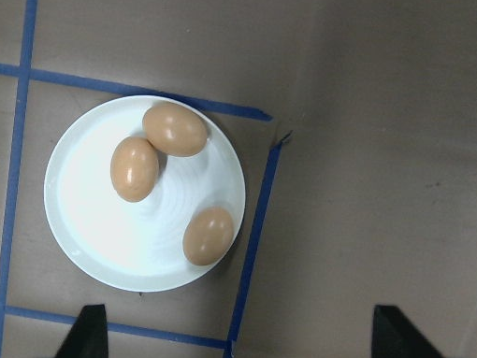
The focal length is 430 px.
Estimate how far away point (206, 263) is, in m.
0.394
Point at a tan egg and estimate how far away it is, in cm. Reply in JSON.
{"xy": [209, 231], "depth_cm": 38.3}
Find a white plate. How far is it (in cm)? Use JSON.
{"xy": [126, 244], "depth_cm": 41.9}
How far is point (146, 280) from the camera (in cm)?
42.3
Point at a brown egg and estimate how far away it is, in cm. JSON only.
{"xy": [174, 128], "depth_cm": 36.2}
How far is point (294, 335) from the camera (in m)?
0.440
